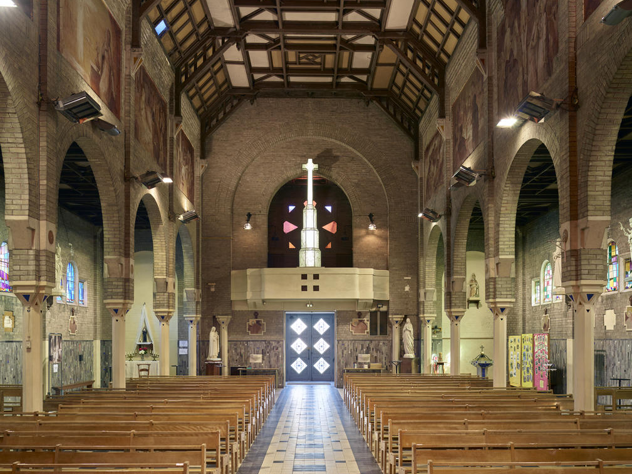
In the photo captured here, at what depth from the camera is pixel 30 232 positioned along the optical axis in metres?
13.3

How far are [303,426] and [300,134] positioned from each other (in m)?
18.4

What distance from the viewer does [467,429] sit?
35.6ft

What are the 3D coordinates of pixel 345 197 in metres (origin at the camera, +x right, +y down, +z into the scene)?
(1.41, -1.89, 36.98)

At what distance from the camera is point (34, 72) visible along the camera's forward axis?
1336 cm

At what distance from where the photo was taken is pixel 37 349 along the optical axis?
13.7 metres

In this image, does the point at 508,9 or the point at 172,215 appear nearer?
the point at 508,9

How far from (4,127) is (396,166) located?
2364cm

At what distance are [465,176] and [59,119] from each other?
34.1 feet

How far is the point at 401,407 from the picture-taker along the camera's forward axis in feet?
45.1

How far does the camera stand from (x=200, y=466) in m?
9.33

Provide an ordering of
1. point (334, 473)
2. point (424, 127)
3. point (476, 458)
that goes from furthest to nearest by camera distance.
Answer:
point (424, 127) → point (334, 473) → point (476, 458)

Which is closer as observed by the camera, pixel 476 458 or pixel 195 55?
pixel 476 458

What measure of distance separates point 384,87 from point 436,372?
12.8 m

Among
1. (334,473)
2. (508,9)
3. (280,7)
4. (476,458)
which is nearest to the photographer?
(476,458)

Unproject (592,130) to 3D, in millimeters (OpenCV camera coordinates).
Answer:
(4521, -1739, 12595)

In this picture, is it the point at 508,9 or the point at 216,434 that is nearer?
the point at 216,434

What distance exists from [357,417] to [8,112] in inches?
428

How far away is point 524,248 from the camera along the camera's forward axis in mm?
34011

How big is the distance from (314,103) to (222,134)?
4413 mm

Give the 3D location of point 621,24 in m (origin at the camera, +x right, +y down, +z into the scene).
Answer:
(4.50, -3.13, 11.32)

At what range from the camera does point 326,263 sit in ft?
120

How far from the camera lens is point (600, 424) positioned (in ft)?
35.3
